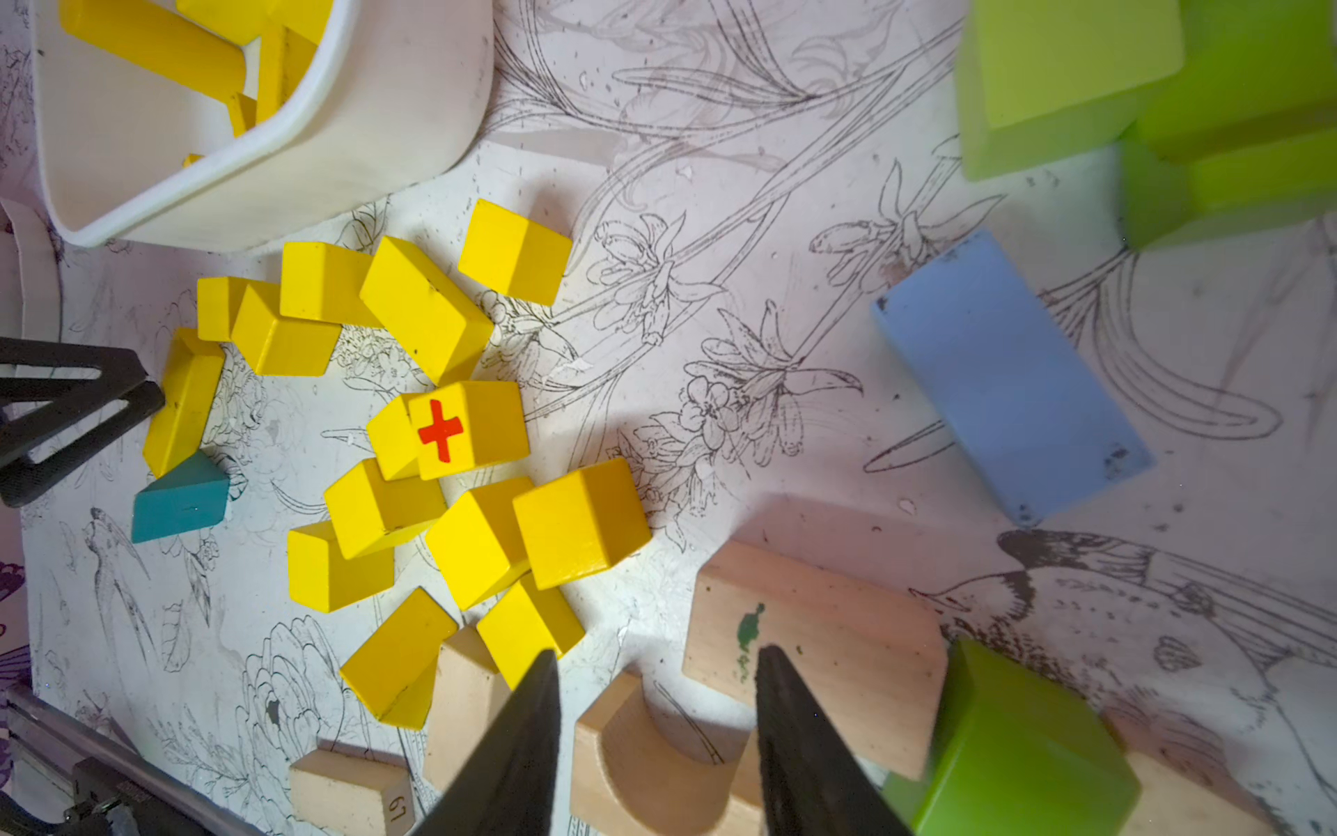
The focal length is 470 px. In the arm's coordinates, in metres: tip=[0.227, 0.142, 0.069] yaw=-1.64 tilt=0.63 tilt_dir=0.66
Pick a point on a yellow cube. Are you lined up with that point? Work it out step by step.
Yellow cube: at (582, 517)
Where the gripper would land if lowered straight down: (715, 612)
Gap right in the image ≈ -0.041 m
Gap up in the image ≈ 0.020 m
Image right, in the arm's axes = (cos(yaw), sin(yaw)) = (cos(-1.64), sin(-1.64)) = (-0.069, -0.998)
Image up, in the arm's axes = (-sin(yaw), cos(yaw)) = (0.998, -0.069)
Move = gap right × image right + gap up × image up = -0.041 × (-0.069, -0.998) + 0.020 × (0.998, -0.069) = (0.023, 0.040) m
Target = tip + move = (0.227, 0.142) + (0.023, 0.040) = (0.250, 0.182) m
Distance to move = √(0.023² + 0.040²) = 0.046 m
Lined up (within 0.02 m)? 0.046 ≥ 0.02, so no
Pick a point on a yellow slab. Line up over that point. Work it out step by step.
Yellow slab: at (475, 544)
Where the gripper would land if lowered straight down: (715, 612)
Gap right in the image ≈ -0.085 m
Gap up in the image ≈ 0.007 m
Image right, in the arm's axes = (cos(yaw), sin(yaw)) = (cos(-1.64), sin(-1.64)) = (-0.069, -0.998)
Image up, in the arm's axes = (-sin(yaw), cos(yaw)) = (0.998, -0.069)
Move = gap right × image right + gap up × image up = -0.085 × (-0.069, -0.998) + 0.007 × (0.998, -0.069) = (0.013, 0.084) m
Target = tip + move = (0.227, 0.142) + (0.013, 0.084) = (0.240, 0.226) m
Distance to move = √(0.013² + 0.084²) = 0.085 m
Already lined up (within 0.02 m)? 0.085 ≥ 0.02, so no
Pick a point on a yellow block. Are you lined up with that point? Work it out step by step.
Yellow block: at (415, 300)
Where the gripper would land if lowered straight down: (715, 612)
Gap right in the image ≈ -0.132 m
Gap up in the image ≈ 0.091 m
Image right, in the arm's axes = (cos(yaw), sin(yaw)) = (cos(-1.64), sin(-1.64)) = (-0.069, -0.998)
Image up, in the arm's axes = (-sin(yaw), cos(yaw)) = (0.998, -0.069)
Move = gap right × image right + gap up × image up = -0.132 × (-0.069, -0.998) + 0.091 × (0.998, -0.069) = (0.100, 0.125) m
Target = tip + move = (0.227, 0.142) + (0.100, 0.125) = (0.327, 0.267) m
Distance to move = √(0.100² + 0.125²) = 0.160 m
Lined up (within 0.02 m)? 0.160 ≥ 0.02, so no
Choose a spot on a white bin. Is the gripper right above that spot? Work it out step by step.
White bin: at (378, 120)
Where the gripper would land if lowered straight down: (715, 612)
Gap right in the image ≈ -0.113 m
Gap up in the image ≈ 0.140 m
Image right, in the arm's axes = (cos(yaw), sin(yaw)) = (cos(-1.64), sin(-1.64)) = (-0.069, -0.998)
Image up, in the arm's axes = (-sin(yaw), cos(yaw)) = (0.998, -0.069)
Move = gap right × image right + gap up × image up = -0.113 × (-0.069, -0.998) + 0.140 × (0.998, -0.069) = (0.148, 0.103) m
Target = tip + move = (0.227, 0.142) + (0.148, 0.103) = (0.375, 0.245) m
Distance to move = √(0.148² + 0.103²) = 0.180 m
Lined up (within 0.02 m)? 0.180 ≥ 0.02, so no
